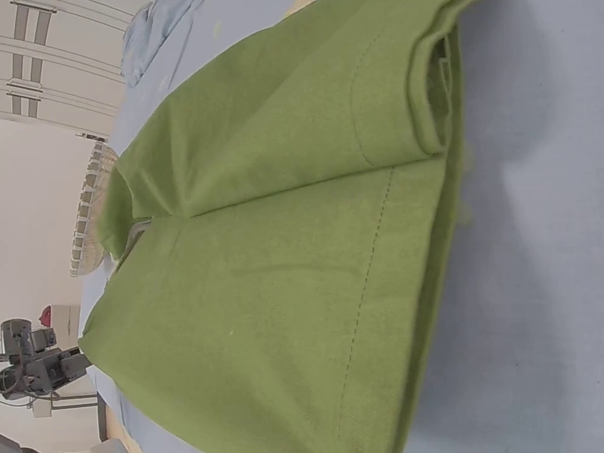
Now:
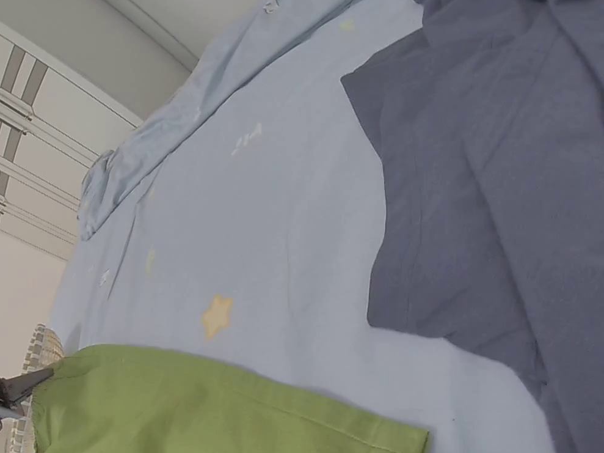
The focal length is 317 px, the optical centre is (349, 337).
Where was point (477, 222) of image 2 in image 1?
out of view
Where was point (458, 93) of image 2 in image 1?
out of view
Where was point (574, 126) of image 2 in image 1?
out of view
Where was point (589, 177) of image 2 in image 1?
out of view
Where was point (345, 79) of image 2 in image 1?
out of view
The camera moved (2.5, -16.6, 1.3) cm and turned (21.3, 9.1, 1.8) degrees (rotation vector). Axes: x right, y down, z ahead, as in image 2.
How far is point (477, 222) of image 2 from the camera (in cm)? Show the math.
Same point in image 1: out of view, so can't triangulate
Depth by eye: about 13.5 cm
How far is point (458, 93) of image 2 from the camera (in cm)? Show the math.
Same point in image 1: out of view, so can't triangulate
Depth by eye: about 16.7 cm
